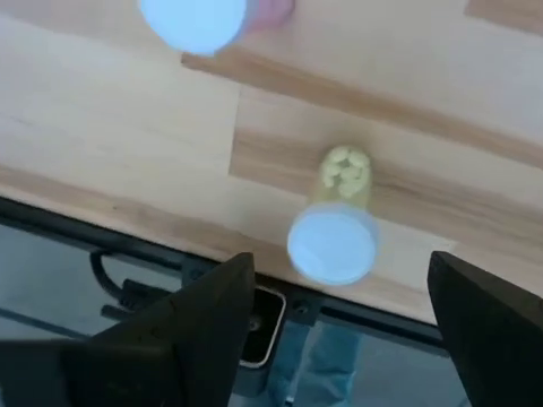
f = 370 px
From this vantage point, how far off is the round white cap at (333,233)?
1) 2 inches 2) 4 inches 3) 1 inch
2

